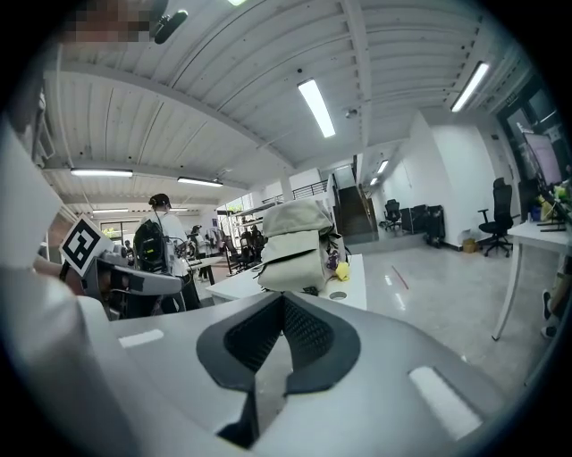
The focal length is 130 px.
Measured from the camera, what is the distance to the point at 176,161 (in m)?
2.186

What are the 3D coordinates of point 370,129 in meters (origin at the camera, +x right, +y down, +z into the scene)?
(1.783, -2.029, 2.172)

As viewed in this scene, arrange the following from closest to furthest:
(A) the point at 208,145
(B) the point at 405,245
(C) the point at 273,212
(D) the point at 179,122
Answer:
(C) the point at 273,212, (D) the point at 179,122, (A) the point at 208,145, (B) the point at 405,245

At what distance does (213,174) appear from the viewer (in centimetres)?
320.6

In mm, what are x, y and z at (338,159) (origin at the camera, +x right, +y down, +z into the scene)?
(1407, -1788, 3216)

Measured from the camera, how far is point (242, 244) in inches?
141.18

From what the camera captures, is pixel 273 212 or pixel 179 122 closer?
pixel 273 212

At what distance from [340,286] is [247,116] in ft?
8.094

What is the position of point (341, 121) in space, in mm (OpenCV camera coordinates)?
(1113, -2065, 2134)

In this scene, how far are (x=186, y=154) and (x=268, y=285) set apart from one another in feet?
9.922

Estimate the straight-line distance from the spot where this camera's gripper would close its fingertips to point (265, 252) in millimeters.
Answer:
475

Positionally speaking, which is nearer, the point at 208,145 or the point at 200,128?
the point at 200,128

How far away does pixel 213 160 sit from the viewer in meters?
2.604

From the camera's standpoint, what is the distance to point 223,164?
9.504 ft

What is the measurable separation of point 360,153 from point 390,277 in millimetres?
3241

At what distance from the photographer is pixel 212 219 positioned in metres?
4.589

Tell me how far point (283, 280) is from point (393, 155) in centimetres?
505.8

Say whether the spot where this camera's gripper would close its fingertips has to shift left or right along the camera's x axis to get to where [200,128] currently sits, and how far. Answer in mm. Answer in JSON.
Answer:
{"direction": "left", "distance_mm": 1354}

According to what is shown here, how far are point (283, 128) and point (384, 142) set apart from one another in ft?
8.696

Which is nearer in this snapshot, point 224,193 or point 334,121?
point 334,121

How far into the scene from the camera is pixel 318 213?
507mm

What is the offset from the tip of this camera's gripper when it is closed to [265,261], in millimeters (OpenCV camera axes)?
(-72, 88, 426)

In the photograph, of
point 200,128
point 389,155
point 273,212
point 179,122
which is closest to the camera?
point 273,212

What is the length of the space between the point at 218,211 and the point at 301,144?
11.534ft

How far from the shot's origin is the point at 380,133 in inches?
95.72

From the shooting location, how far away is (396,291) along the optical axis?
4.469ft

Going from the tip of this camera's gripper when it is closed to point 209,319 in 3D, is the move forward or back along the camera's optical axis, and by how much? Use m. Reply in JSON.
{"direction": "back", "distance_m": 0.051}
